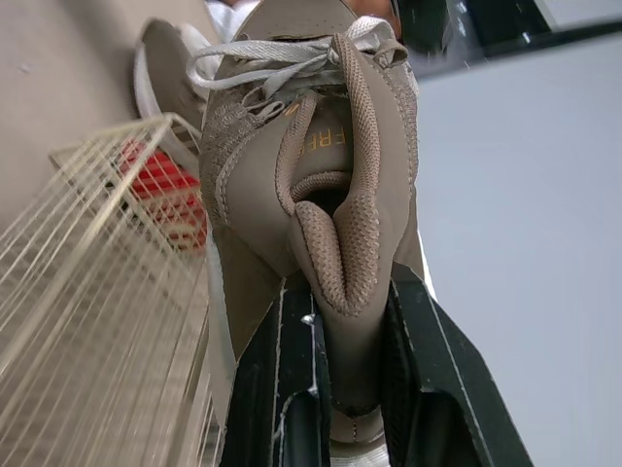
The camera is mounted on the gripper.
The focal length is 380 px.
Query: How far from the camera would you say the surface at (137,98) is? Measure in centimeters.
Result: 36.7 centimeters
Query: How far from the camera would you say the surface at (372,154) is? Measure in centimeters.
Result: 8.6 centimeters
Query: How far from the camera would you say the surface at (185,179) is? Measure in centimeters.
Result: 30.5 centimeters
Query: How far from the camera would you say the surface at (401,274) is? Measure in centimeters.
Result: 7.3 centimeters
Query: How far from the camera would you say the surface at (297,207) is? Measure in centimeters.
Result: 8.1 centimeters
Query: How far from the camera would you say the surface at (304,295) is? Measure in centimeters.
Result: 6.7 centimeters
